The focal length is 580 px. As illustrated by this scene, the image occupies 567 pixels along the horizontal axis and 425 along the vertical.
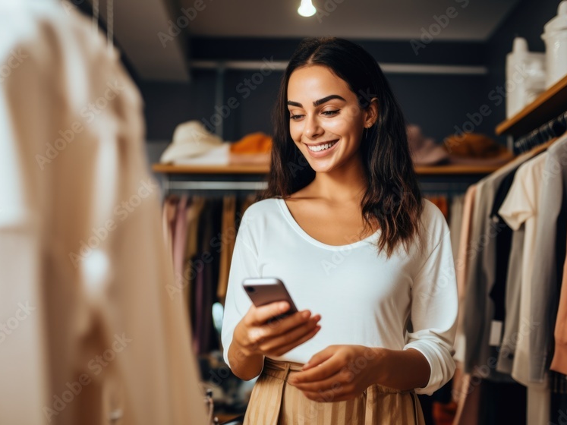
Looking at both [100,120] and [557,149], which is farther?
[557,149]

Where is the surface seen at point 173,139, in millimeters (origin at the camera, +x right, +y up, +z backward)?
(-763, 508, -4030)

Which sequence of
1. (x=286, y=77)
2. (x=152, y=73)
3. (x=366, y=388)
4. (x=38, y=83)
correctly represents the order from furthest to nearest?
(x=152, y=73) > (x=286, y=77) > (x=366, y=388) > (x=38, y=83)

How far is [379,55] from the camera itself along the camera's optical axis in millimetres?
4103

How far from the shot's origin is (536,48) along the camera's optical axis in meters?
3.08

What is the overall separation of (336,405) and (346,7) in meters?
2.93

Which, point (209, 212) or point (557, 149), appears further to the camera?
point (209, 212)

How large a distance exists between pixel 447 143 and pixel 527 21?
78cm

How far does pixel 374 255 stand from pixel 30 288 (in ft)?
2.57

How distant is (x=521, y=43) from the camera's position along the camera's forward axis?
8.50 feet

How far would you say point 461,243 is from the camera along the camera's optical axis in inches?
100

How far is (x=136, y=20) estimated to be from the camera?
303 cm

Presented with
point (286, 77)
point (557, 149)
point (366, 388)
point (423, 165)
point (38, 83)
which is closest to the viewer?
point (38, 83)

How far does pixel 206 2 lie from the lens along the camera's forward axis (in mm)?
3516

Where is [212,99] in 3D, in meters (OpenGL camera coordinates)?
(-0.49, 0.79, -4.07)

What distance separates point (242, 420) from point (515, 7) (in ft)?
10.0

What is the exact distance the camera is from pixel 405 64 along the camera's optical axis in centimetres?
403

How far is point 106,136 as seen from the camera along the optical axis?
1.65 feet

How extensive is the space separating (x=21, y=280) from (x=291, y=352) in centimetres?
73

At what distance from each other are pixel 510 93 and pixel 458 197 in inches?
28.6

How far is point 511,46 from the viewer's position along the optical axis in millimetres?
3490

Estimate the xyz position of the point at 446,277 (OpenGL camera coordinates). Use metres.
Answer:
(0.33, -0.13, -1.17)

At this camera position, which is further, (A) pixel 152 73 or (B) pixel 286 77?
(A) pixel 152 73
